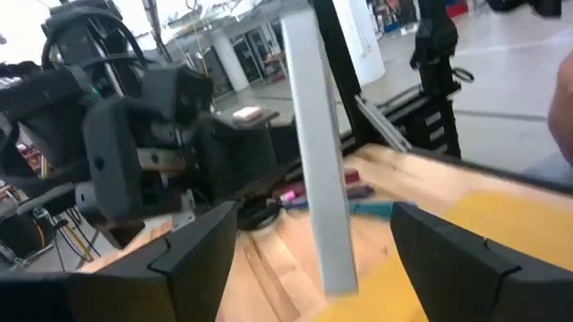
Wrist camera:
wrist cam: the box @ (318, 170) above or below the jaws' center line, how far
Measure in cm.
up 2.1 centimetres
